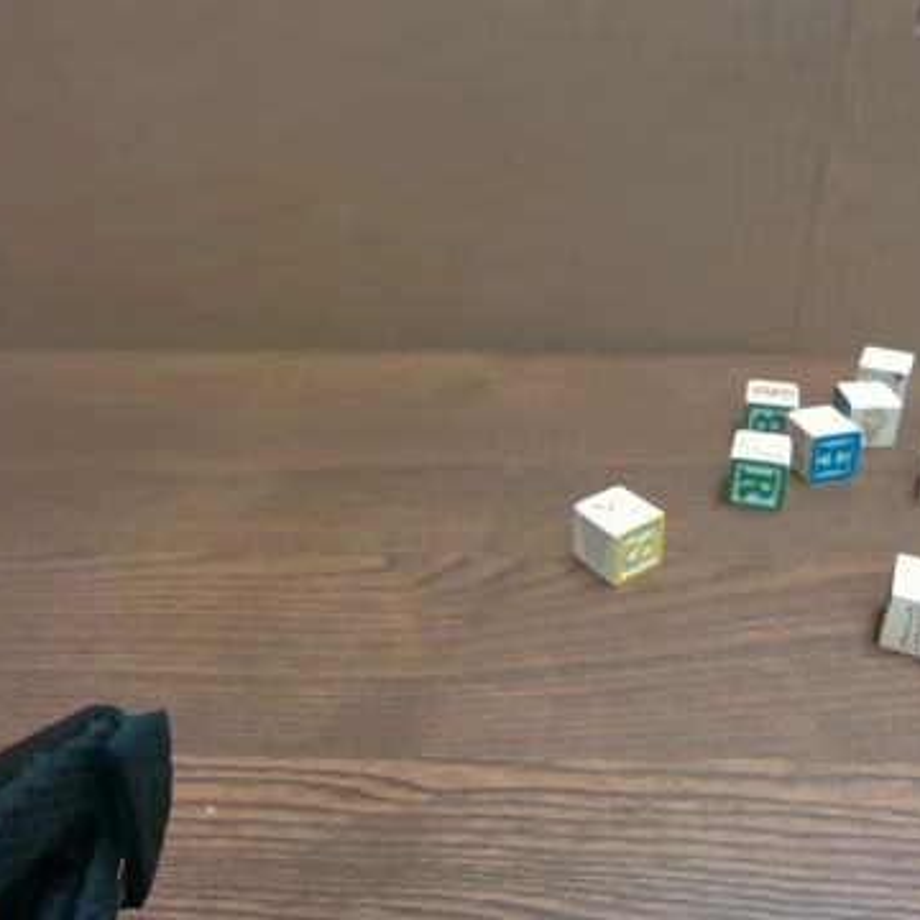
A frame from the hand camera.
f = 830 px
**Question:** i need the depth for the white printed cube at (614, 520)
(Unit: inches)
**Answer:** 15.0 inches, roughly.

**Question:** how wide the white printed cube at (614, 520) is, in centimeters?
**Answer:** That'd be about 4.6 centimeters.

